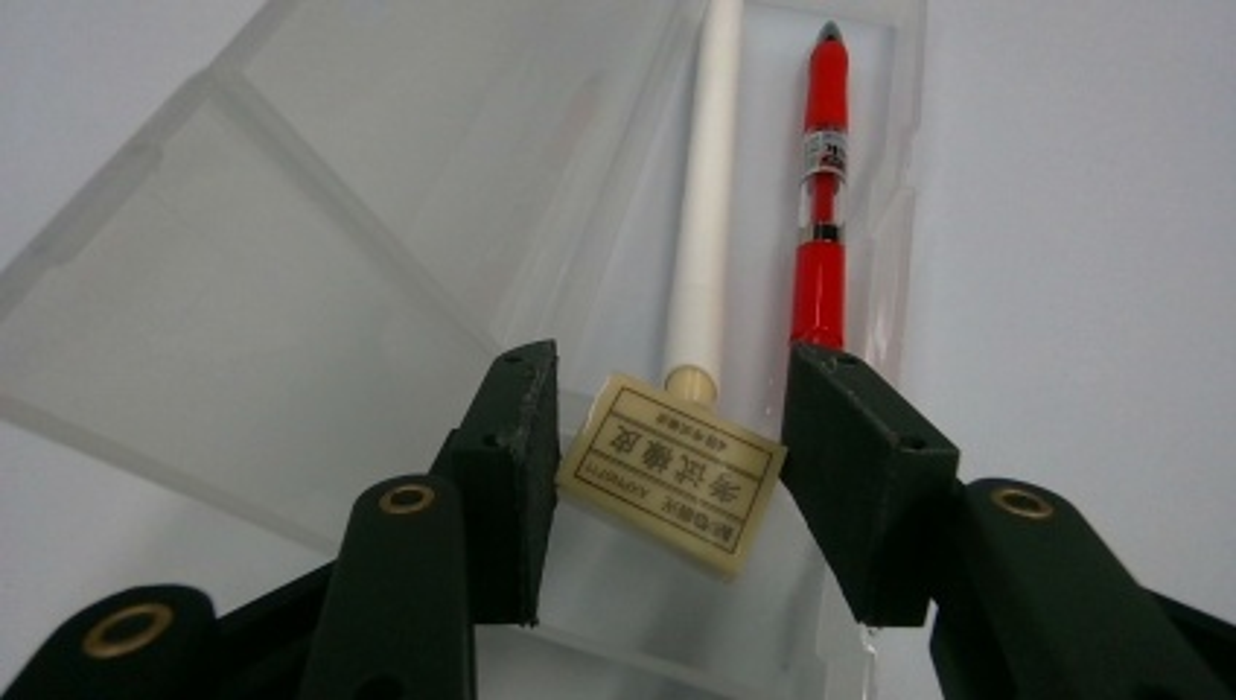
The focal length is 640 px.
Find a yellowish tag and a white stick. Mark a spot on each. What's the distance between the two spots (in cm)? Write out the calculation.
Yellowish tag: pixel (671, 476), depth ≈ 9.6 cm
White stick: pixel (706, 220), depth ≈ 15.9 cm
Gap in the image plane ≈ 5.4 cm
Depth gap = 15.9 - 9.6 = 6.3 cm
Total distance = √(gap in the image plane² + depth gap²) = √(5.4² + 6.3²) = 8.3 cm
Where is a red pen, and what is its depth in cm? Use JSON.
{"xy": [817, 220], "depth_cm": 15.5}
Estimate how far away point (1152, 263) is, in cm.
16.5
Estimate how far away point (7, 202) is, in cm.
17.9
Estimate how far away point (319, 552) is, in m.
0.132
